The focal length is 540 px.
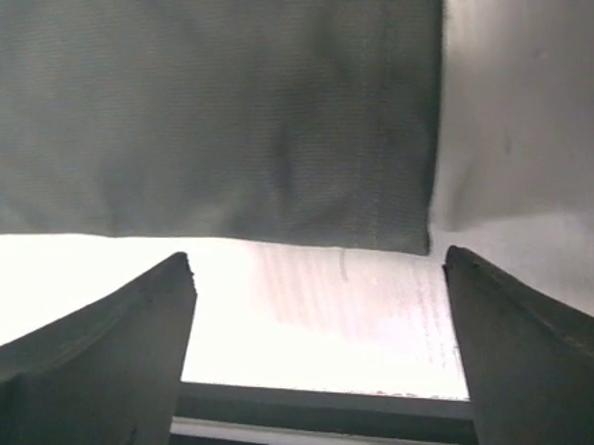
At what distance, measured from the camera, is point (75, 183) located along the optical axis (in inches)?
7.36

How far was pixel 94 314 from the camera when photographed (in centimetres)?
10.2

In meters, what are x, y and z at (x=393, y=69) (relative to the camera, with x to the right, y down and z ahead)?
(0.025, -0.039, 0.135)

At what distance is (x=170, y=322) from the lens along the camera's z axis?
12.8cm

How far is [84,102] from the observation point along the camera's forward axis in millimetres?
172

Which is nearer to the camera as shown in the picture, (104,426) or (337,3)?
(104,426)

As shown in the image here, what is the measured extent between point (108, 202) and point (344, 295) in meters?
0.086

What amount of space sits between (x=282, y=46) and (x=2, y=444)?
11.1 centimetres

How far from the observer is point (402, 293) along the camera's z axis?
169mm

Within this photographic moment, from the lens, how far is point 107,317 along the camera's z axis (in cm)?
10.0

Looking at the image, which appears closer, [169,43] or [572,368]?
[572,368]

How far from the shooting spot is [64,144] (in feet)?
0.595

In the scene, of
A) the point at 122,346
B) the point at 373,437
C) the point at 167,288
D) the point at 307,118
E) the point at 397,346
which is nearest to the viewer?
the point at 122,346

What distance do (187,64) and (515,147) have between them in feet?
0.310

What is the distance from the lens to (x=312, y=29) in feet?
0.454

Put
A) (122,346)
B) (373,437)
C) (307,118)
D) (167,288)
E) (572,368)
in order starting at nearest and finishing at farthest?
(572,368)
(122,346)
(167,288)
(307,118)
(373,437)

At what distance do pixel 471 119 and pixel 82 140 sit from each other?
12.3 cm

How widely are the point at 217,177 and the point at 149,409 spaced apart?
76 millimetres

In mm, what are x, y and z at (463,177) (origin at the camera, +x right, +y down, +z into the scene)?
(46, -12, 146)

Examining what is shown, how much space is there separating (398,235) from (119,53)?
0.329ft

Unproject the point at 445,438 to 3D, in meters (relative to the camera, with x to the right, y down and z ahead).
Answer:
(0.054, 0.078, 0.195)

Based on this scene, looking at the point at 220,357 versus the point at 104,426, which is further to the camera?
the point at 220,357

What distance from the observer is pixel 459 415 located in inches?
7.39
